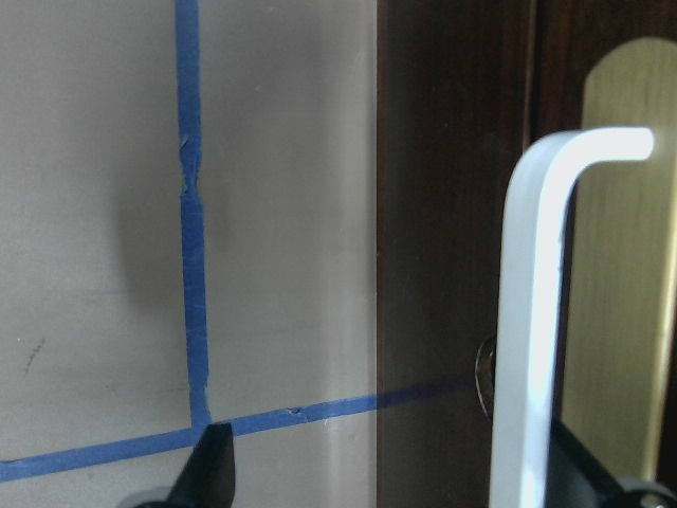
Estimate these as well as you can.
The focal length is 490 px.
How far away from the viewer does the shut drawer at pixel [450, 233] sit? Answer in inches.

7.8in or so.

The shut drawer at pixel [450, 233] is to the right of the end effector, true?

Yes.

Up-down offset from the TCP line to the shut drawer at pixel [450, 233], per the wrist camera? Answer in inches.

Estimate: 2.5in up.

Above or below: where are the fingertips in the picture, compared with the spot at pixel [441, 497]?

In the picture, the fingertips are above the spot at pixel [441, 497].

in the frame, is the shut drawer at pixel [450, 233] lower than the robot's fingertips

No.

